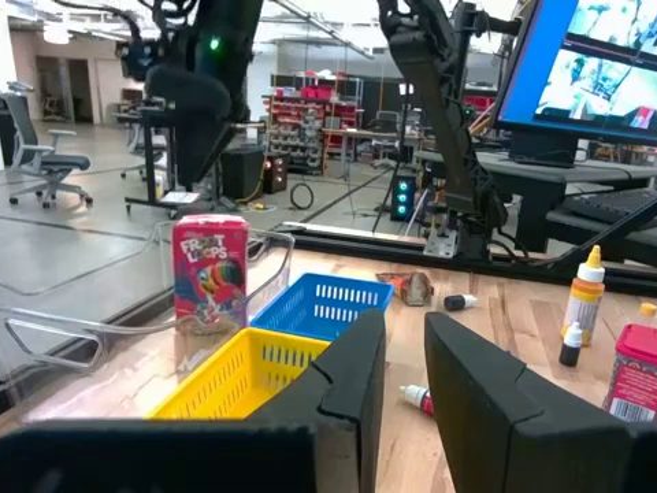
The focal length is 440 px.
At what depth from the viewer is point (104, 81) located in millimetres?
4600

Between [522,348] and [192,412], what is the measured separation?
39.5cm

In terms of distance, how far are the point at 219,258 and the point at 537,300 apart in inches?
18.59

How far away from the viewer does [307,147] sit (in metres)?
4.14

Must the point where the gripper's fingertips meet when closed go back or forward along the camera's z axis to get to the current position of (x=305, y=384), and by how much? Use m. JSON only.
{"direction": "back", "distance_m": 0.039}

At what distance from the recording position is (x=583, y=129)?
3.514 ft

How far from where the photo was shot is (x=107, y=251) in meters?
2.74

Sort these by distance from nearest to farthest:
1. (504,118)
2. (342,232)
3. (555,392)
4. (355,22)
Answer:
(555,392)
(342,232)
(504,118)
(355,22)

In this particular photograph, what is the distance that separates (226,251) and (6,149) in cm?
465.9

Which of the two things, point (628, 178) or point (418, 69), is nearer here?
point (418, 69)

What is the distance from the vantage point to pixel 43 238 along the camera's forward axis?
9.516ft

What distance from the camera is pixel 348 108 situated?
410.0cm

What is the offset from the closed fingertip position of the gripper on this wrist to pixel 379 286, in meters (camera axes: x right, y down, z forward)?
(0.043, 0.028, 0.423)

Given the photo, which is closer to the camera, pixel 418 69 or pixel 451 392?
pixel 451 392

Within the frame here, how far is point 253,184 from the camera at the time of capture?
3854 mm

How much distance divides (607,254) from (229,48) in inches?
31.35

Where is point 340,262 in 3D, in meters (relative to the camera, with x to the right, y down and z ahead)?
(0.022, 0.027, 0.773)

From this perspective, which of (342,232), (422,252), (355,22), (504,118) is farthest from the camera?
(355,22)

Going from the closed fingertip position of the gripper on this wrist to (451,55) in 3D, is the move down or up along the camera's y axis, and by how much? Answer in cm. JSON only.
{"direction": "up", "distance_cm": 27.9}

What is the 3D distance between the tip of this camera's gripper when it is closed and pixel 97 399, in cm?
36.7

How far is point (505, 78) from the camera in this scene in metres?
0.96

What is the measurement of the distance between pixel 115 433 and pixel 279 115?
4.30m

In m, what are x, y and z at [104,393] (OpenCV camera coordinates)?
(-0.191, 0.126, 0.393)

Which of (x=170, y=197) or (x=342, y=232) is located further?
(x=170, y=197)

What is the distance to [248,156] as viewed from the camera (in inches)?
145.60

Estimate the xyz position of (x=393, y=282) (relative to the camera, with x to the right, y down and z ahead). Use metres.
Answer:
(0.102, 0.056, 0.681)

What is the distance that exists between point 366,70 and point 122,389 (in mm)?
4222
